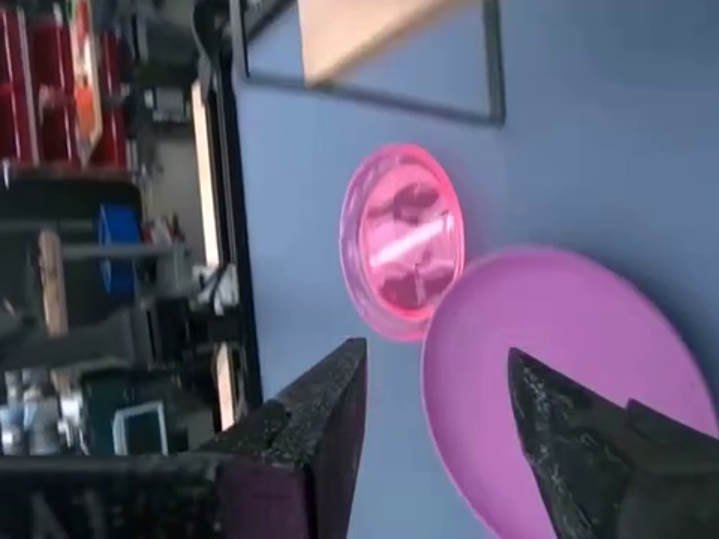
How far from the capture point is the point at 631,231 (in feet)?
0.829

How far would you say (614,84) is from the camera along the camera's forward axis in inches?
9.99

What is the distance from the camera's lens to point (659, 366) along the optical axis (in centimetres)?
23.8

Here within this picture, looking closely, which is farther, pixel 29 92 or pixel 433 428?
pixel 29 92

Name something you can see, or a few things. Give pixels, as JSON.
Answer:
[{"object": "purple plate", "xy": [578, 373]}]

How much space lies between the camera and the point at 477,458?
0.345 metres

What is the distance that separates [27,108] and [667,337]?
4.076 meters

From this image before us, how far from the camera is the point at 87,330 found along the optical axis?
58.4cm

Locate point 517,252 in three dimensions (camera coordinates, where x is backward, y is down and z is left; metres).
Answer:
(-0.288, -0.010, -0.095)

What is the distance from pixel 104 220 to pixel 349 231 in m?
3.679

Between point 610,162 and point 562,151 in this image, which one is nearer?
point 610,162

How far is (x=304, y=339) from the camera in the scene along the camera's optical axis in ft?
1.859

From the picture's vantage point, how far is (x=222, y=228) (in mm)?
707

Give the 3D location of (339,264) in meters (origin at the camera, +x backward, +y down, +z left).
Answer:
(-0.493, -0.005, 0.020)

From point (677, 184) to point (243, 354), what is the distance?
57.2 centimetres

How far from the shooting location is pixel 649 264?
247 mm

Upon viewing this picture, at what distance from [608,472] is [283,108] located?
0.555 m

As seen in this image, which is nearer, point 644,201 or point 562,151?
point 644,201
